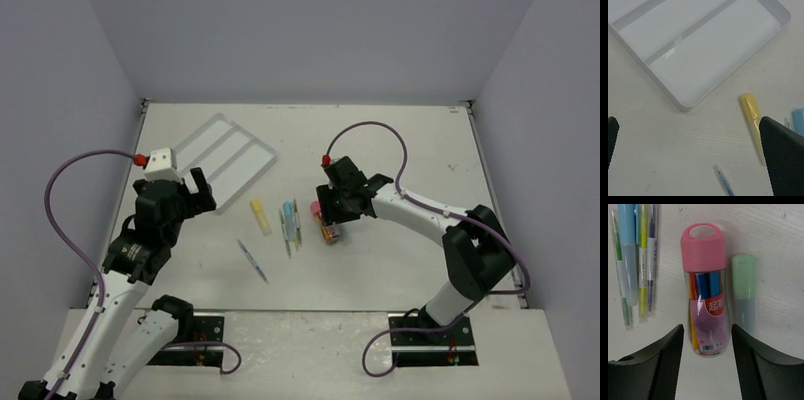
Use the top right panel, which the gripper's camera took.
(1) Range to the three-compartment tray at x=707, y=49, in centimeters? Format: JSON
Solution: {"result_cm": 41.3}
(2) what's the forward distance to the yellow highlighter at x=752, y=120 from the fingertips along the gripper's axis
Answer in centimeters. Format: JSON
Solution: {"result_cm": 14.1}
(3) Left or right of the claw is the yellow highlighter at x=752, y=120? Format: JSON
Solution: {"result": "right"}
